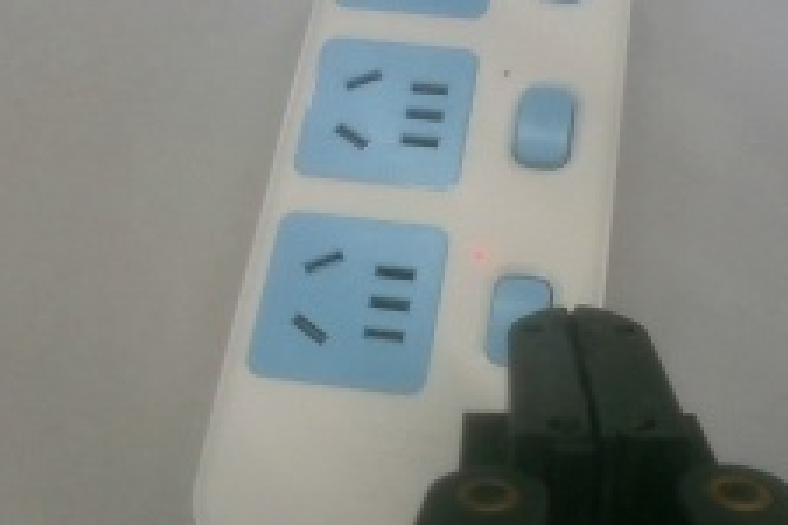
Using depth, how far is the blue switch at column 548, row 103 from the power strip at column 436, row 222?
1: 1.7 cm
2: 0.9 cm
3: 3.5 cm
Answer: 3
What width must the gripper clear to close on the blue switch at column 548, row 103?
Answer: 1.1 cm.
So how far away from us is the power strip in this picture?
1: 7.0 cm
2: 15.1 cm
3: 3.2 cm
4: 32.9 cm
Answer: 2
